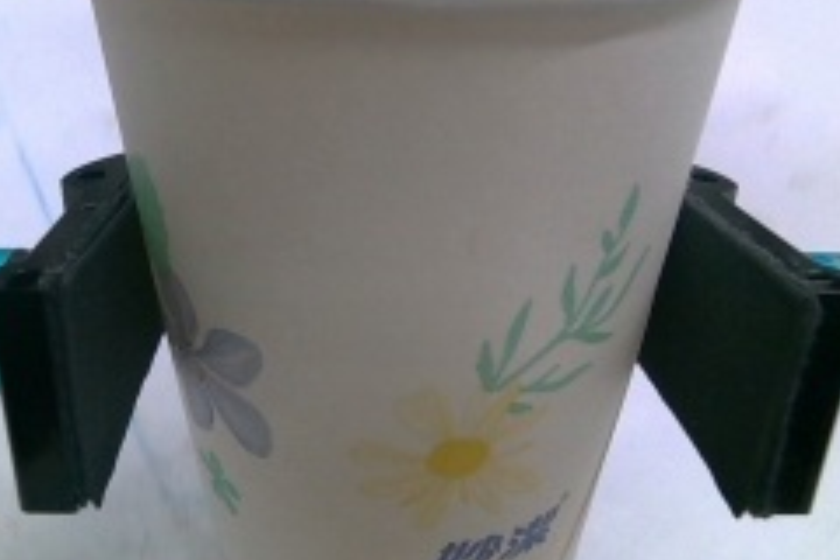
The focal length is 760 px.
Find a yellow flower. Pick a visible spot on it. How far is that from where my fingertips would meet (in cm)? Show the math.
Where the fingertips would meet: at (387, 249), depth ≈ 11.4 cm
Yellow flower: at (460, 467), depth ≈ 7.9 cm
Forward = object depth - fingertip depth = 7.9 - 11.4 = -3.5 cm
Right of the fingertips ≈ 0.5 cm
Down from the fingertips ≈ 2.0 cm
Total distance = √(forward² + right² + down²) = √((-3.5)² + 0.5² + 2.0²) = 4.1 cm
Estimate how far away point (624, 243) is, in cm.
7.1
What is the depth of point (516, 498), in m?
0.084
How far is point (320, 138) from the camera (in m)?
0.061
